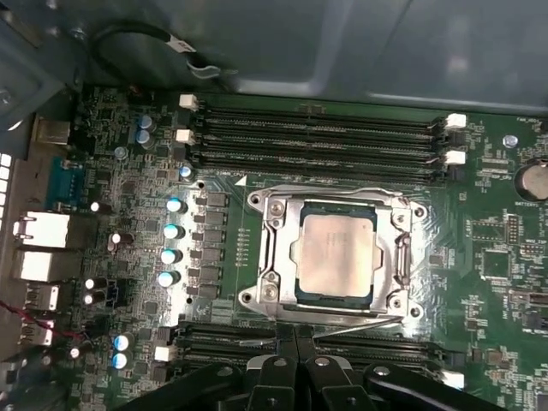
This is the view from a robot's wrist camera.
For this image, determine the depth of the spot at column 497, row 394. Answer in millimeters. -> 183 mm
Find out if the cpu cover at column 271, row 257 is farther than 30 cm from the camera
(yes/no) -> no
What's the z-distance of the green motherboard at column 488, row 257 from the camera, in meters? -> 0.191 m
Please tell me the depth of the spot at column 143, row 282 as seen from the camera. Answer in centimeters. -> 19.2 cm
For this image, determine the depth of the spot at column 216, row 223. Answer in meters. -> 0.189 m
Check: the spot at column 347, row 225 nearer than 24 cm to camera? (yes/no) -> yes
